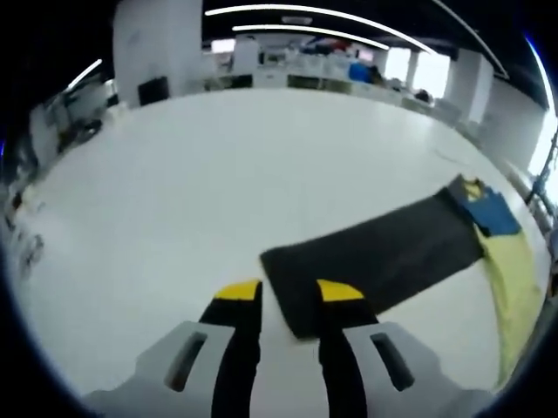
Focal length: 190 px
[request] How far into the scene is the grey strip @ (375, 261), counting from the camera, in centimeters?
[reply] 15.6 centimeters.
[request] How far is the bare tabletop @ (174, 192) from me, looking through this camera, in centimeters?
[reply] 21.3 centimeters.
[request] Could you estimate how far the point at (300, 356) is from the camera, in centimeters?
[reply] 9.9 centimeters.
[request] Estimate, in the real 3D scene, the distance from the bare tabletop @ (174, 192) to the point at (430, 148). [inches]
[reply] 24.3 inches.
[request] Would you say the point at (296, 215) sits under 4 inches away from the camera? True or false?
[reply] False.
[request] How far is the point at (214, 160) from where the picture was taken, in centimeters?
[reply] 26.8 centimeters.
